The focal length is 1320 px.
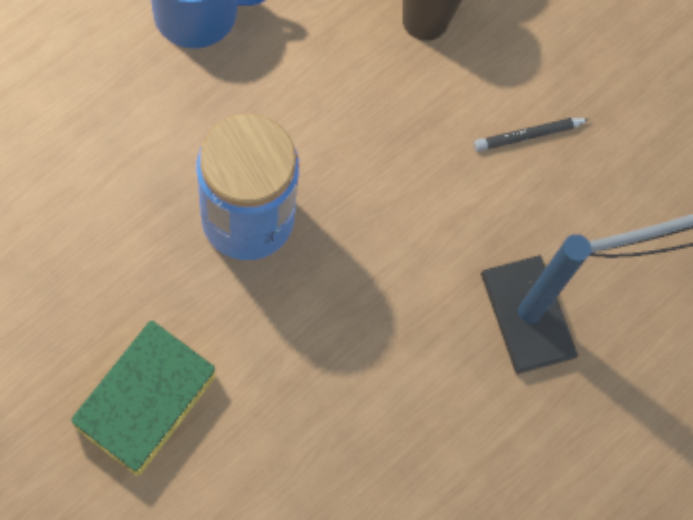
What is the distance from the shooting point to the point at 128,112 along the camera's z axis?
1.262m

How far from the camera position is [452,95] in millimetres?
1292

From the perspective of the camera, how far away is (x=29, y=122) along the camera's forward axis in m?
1.252

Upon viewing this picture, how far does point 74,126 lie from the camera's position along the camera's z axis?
125.4 centimetres

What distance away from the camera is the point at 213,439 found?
1.171 meters
